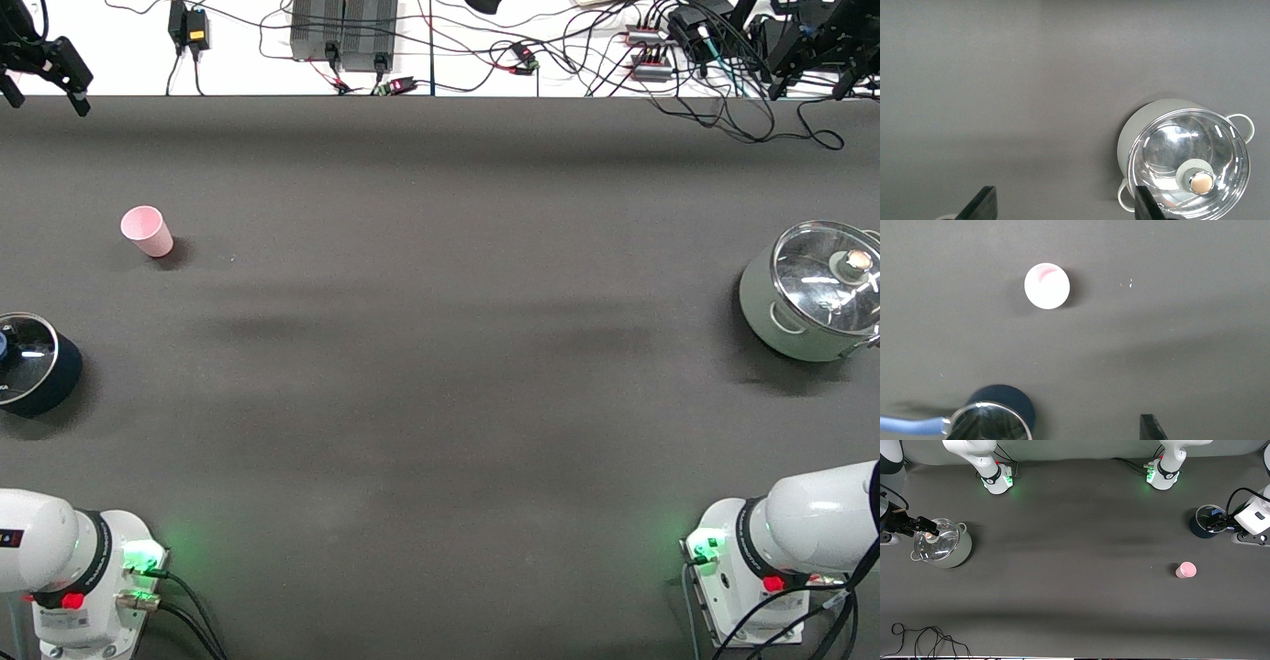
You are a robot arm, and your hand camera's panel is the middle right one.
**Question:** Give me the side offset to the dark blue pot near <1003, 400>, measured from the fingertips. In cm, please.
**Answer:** left: 14.2

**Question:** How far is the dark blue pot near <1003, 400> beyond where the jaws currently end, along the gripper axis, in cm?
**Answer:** 37.1

